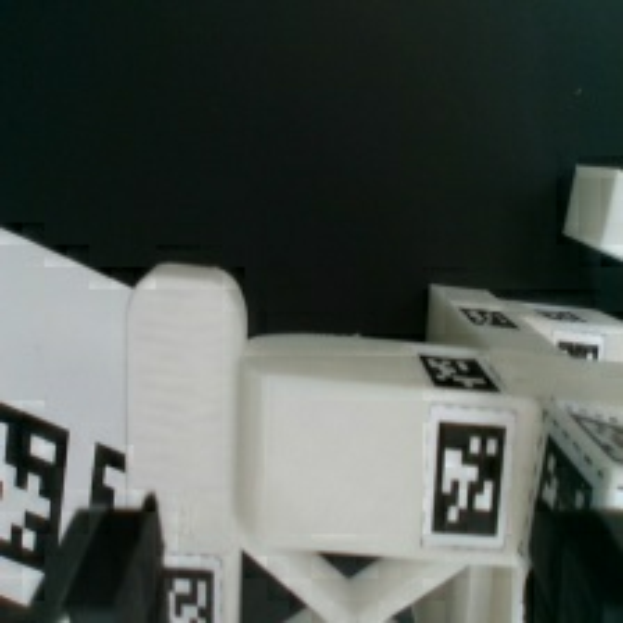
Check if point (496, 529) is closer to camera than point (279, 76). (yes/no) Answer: Yes
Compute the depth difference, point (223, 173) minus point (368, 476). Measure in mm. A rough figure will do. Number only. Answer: 87
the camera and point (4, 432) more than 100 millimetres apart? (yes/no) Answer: Yes
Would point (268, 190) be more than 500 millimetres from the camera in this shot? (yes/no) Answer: No
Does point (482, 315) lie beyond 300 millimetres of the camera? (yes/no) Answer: No
